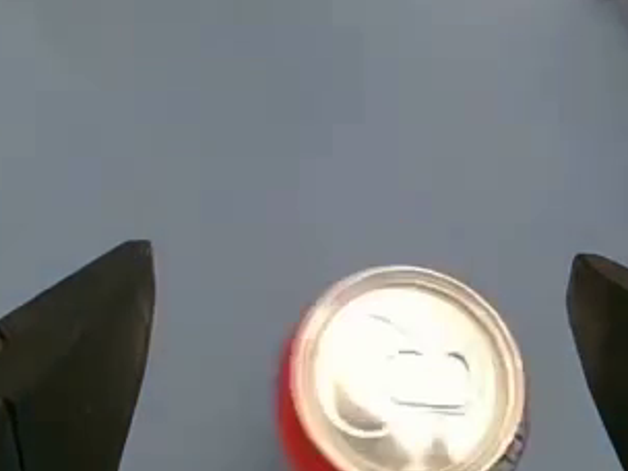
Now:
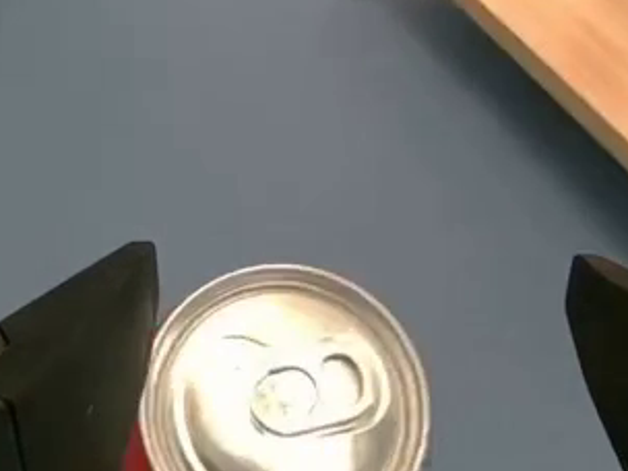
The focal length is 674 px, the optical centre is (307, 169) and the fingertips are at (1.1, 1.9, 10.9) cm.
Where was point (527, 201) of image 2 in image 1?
out of view
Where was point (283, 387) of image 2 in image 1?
[406, 365]
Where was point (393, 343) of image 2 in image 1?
[503, 350]
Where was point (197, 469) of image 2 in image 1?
[330, 412]
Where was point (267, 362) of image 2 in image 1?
[398, 343]
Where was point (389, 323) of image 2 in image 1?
[499, 326]
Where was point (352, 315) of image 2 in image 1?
[473, 319]
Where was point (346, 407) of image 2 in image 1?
[453, 395]
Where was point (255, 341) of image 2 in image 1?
[391, 324]
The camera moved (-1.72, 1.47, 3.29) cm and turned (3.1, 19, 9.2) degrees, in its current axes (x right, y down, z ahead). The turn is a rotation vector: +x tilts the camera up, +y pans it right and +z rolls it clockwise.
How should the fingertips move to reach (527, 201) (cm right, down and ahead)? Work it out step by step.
Same point in image 1: out of view, so can't triangulate
Estimated depth ≈ 31.5 cm
Right of the camera = (x - centre x) × depth / focal length = (527 - 307) × 31.5 / 674 = 10.3 cm
Down from the camera = (y - centre y) × depth / focal length = (201 - 169) × 31.5 / 674 = 1.5 cm
From the fingertips = (right, down, depth) - fingertips = (10.3, 1.5, 31.5) - (1.1, 1.9, 10.9) = (9.2, -0.4, 20.6) cm
Between the fingers? no
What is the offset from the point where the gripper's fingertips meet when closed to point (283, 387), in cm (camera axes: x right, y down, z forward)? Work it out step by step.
Same point in image 1: (406, 365)
Lens distortion: small
With the camera's turn undone = (406, 365) rotated by (-3.1, -19, -9.2) degrees = (215, 405)
Disparity in x = 215 - 283 = -68 px
Pixels from centre = 215 - 307 = -92 px
Depth = (focal length × move right - pixels from centre × move ahead) / disparity = (674 × (-1.72) - (-92) × 3.29) / (-68) = (-1159.28 - (-302.68)) / (-68) = -856.6 / (-68) = 12.6 cm
Right of the camera = (x - centre x) × depth / focal length = (283 - 307) × 12.6 / 674 = -0.4 cm
Down from the camera = (y - centre y) × depth / focal length = (387 - 169) × 12.6 / 674 = 4.1 cm
From the fingertips = (right, down, depth) - fingertips = (-0.4, 4.1, 12.6) - (1.1, 1.9, 10.9) = (-1.5, 2.2, 1.7) cm
Between the fingers? no
